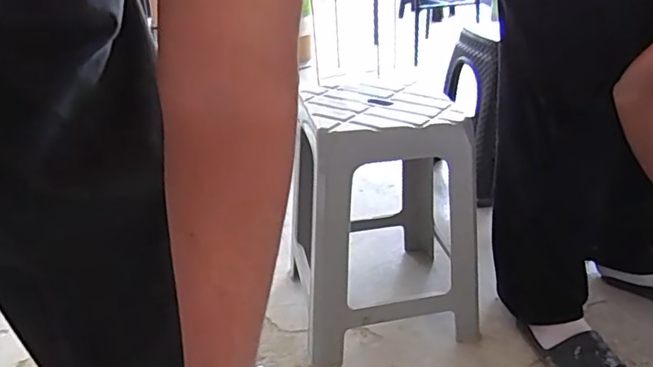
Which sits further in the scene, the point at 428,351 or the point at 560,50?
the point at 428,351

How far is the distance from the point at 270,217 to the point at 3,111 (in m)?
0.256

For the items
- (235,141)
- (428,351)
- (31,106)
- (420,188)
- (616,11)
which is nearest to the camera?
(235,141)

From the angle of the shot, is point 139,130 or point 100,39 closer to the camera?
point 100,39

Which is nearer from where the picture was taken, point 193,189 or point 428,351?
point 193,189

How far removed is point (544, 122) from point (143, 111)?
63.4 centimetres

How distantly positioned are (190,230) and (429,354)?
0.813m

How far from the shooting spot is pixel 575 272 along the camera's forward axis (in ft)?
3.175

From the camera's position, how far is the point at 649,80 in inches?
29.46

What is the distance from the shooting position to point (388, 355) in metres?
1.052

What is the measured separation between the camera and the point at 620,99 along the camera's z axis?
0.804 metres

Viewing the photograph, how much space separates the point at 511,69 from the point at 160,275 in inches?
27.11

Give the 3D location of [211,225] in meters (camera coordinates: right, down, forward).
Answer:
(-0.071, 0.028, 0.350)

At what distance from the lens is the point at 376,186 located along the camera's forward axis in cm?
169.1

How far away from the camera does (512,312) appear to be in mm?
1111

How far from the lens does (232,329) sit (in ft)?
1.230

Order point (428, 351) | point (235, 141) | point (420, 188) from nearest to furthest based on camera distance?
point (235, 141) < point (428, 351) < point (420, 188)

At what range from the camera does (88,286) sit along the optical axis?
0.626 meters

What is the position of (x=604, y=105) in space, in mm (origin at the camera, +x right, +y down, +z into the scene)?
(436, -122, 825)

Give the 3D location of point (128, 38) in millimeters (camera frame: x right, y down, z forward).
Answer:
(-194, -142, 584)

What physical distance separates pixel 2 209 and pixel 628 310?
1.248 metres

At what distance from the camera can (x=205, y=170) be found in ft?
1.130

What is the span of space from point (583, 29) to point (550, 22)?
0.206ft
